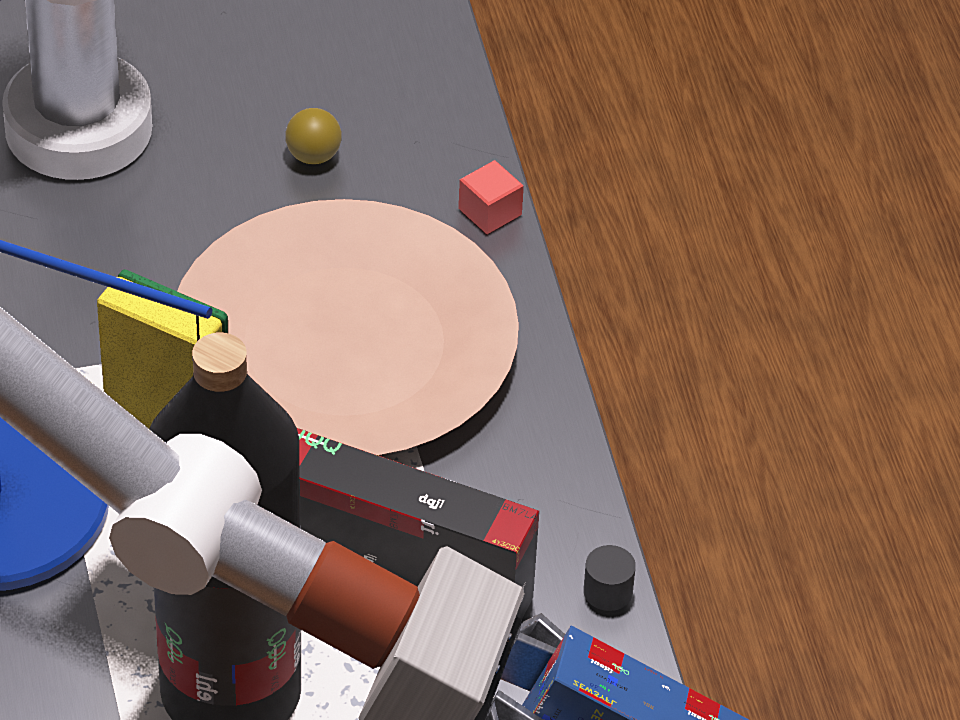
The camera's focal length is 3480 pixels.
1. Which one is closer to the lens, the point at (751, 634) or the ball at (313, 136), in this image?
the ball at (313, 136)
2. Checking: how far is the plate at (363, 318) from my camera right now?
2.37 m
3. How far back from the lens is the block at (490, 197)?
2.41 m
4. Quick one: depth of the point at (33, 487)?
2.24 m
5. In this picture, how far from the camera is the point at (76, 505)?
2.24 m
